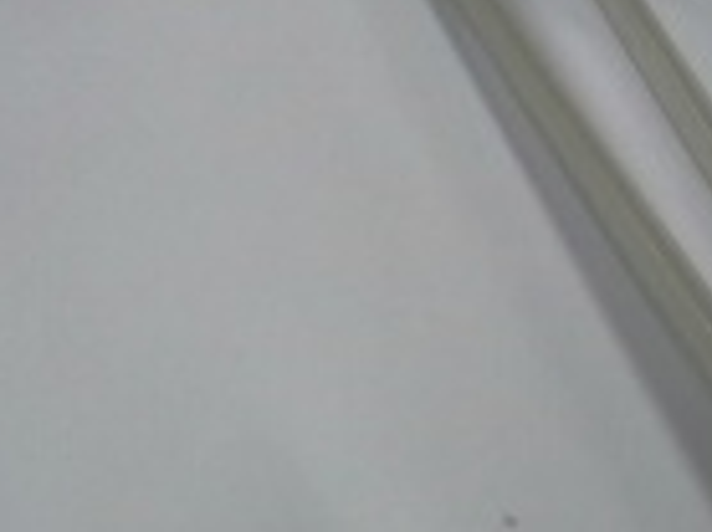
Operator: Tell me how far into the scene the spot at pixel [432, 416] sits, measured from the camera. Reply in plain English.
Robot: Looks like 8.7 inches.
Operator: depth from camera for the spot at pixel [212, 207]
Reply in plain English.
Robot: 10.1 inches from the camera.
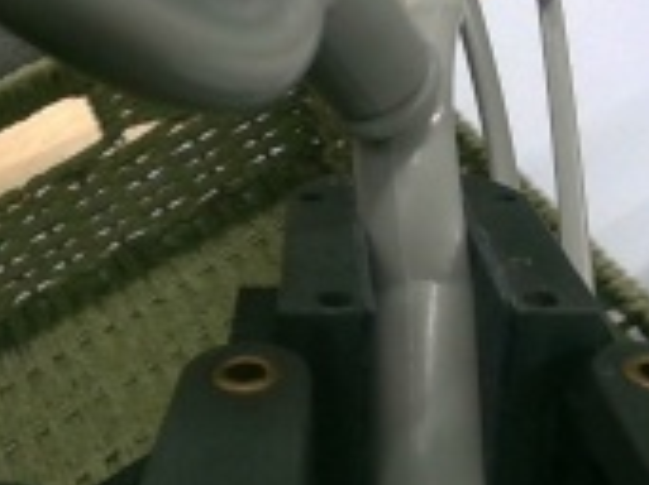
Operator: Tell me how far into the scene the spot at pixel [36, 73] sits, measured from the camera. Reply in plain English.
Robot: Looks like 11.2 inches.
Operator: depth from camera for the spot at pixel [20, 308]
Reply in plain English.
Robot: 14.0 inches from the camera.
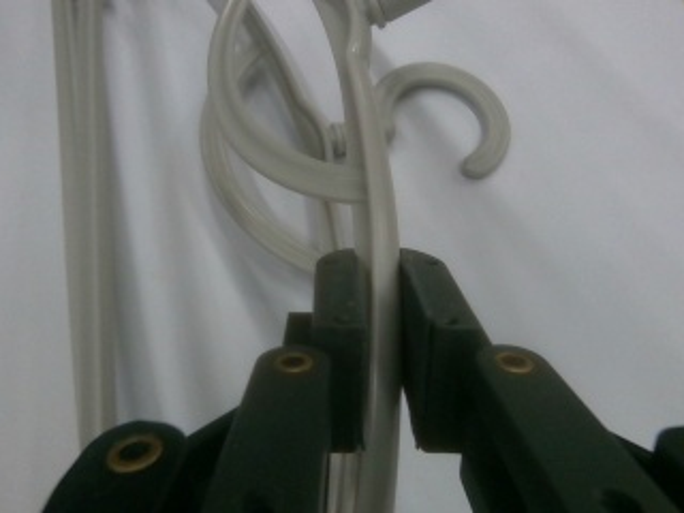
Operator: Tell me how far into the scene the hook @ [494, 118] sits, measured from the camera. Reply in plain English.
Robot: Looks like 8.5 inches.
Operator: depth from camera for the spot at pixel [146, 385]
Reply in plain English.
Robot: 6.4 inches from the camera.
